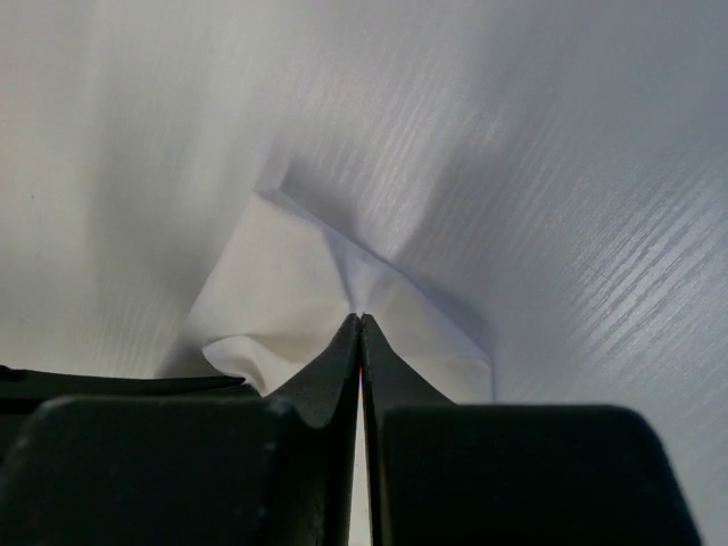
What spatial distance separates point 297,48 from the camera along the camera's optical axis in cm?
14.7

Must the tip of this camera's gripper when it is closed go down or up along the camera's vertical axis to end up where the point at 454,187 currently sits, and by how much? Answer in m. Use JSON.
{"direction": "up", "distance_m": 0.045}

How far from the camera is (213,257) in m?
0.186

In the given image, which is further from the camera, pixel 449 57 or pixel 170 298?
pixel 170 298

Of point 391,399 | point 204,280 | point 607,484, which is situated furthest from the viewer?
point 204,280

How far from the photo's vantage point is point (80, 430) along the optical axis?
0.032 meters

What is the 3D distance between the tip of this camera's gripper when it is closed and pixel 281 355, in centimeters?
4.6

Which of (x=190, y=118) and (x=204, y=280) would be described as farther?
(x=204, y=280)

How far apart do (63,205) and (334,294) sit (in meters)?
0.145

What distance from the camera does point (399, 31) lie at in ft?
0.441

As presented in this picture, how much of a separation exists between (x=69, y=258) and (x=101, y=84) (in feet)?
0.293

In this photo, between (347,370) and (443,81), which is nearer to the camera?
(347,370)

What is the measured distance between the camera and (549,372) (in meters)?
0.150

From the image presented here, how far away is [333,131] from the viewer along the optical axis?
0.151 m

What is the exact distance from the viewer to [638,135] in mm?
121

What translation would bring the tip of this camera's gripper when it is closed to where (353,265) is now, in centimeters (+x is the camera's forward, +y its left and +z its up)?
(1.0, 0.2, 2.0)

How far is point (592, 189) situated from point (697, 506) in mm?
112

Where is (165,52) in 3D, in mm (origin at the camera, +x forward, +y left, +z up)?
(165, 75, 82)

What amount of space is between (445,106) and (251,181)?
7.6 cm

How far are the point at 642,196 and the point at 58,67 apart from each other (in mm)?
225

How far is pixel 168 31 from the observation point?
162 millimetres

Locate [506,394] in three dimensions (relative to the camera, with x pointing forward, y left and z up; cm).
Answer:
(15.8, -5.0, -4.3)

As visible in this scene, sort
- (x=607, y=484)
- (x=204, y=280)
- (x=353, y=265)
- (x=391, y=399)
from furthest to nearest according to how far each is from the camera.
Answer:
(x=204, y=280)
(x=353, y=265)
(x=391, y=399)
(x=607, y=484)

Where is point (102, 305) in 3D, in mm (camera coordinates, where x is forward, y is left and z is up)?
(221, 131, -16)

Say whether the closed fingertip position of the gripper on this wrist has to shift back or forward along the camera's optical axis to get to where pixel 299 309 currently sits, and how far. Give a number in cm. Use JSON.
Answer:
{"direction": "forward", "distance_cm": 2.1}

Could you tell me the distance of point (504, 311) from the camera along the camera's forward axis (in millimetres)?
149

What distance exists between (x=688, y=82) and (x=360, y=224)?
0.102 metres
